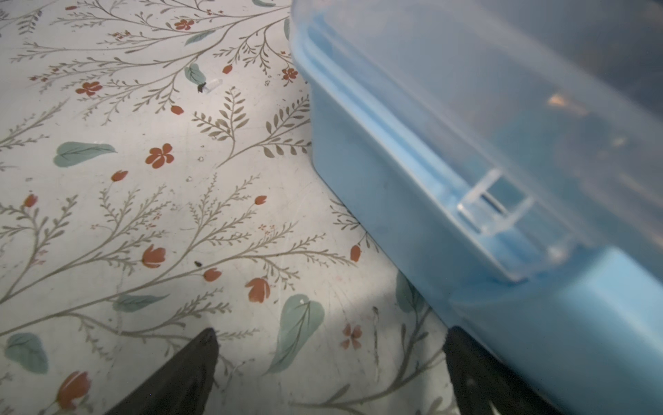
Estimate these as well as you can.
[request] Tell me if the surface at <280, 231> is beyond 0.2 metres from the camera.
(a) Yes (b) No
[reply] (b) No
